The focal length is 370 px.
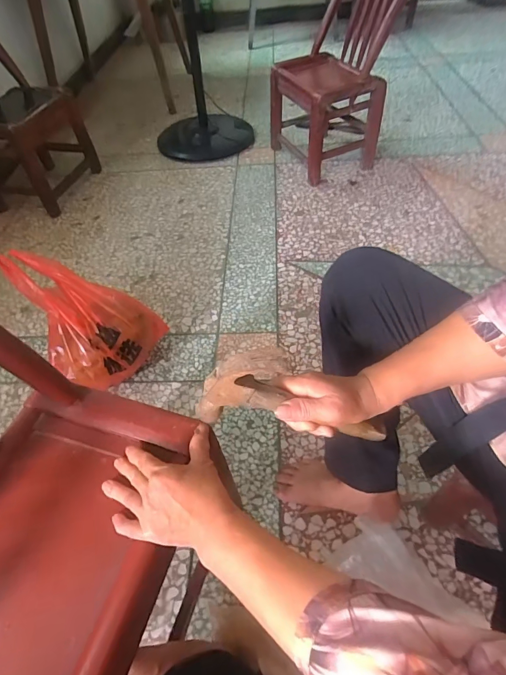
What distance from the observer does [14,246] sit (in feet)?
4.04

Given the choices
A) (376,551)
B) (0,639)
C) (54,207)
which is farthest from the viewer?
(54,207)

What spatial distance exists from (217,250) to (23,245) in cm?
66.5

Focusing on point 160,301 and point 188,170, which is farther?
point 188,170

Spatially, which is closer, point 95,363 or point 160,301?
point 95,363

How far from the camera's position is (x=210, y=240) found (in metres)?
1.22

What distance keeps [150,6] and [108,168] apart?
125.4cm

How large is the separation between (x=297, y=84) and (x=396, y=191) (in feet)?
1.66

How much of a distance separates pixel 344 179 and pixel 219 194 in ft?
1.53

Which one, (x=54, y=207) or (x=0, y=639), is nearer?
(x=0, y=639)

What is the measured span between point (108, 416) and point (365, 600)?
0.34 metres

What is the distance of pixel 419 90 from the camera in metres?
1.91

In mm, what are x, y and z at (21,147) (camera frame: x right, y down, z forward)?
(-768, -629, 1212)

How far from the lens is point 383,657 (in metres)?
0.23

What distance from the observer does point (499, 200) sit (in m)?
1.25

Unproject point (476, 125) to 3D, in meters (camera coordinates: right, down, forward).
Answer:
(0.913, -0.870, 1.557)

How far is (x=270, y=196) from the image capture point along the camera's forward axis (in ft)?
4.40

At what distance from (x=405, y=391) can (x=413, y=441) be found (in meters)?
0.42

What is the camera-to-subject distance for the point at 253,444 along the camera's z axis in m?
0.79

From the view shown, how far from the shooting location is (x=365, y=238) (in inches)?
46.44

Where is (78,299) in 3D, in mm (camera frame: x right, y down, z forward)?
(-361, -78, 761)

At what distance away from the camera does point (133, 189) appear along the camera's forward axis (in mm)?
1416

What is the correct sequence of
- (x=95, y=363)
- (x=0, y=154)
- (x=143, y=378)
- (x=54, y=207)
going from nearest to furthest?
(x=95, y=363), (x=143, y=378), (x=0, y=154), (x=54, y=207)
